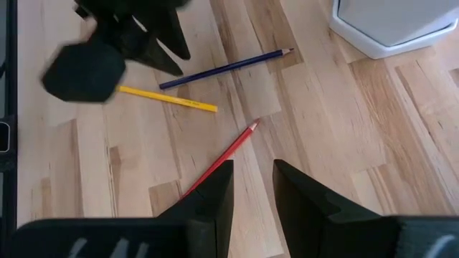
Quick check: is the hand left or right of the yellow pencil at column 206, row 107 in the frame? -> right
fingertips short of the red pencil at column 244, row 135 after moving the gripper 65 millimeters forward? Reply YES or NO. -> YES
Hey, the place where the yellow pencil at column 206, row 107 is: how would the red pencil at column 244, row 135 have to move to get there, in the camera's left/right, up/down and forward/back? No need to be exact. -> left: 46 millimeters, then up: 34 millimeters, then forward: 16 millimeters
